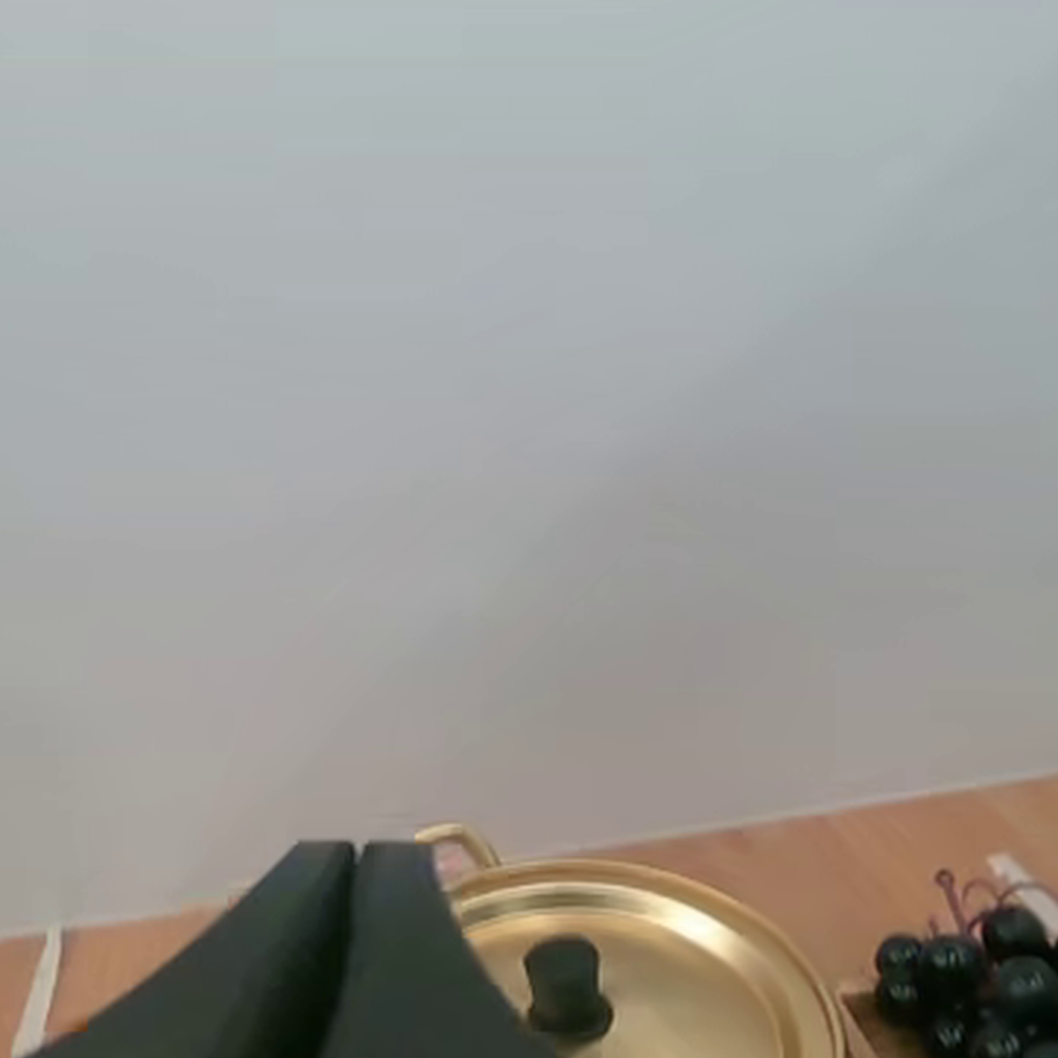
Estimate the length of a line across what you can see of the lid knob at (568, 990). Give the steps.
Physical size ≈ 2.9 cm
Edge pixels: (565, 936), (571, 1041)
Size in the image = sqrt((571 - 565)^2 + (1041 - 936)^2) = 105 px
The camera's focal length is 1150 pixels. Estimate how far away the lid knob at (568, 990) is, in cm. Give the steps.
Depth = focal length * physical size / size in the image = 1150 * 2.9 / 105 = 31.8 cm
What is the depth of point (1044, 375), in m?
0.510
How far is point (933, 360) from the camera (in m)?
0.500
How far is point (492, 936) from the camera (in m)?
0.370
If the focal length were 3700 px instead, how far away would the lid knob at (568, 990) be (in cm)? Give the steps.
Depth = focal length * physical size / size in the image = 3700 * 2.9 / 105 = 102.2 cm
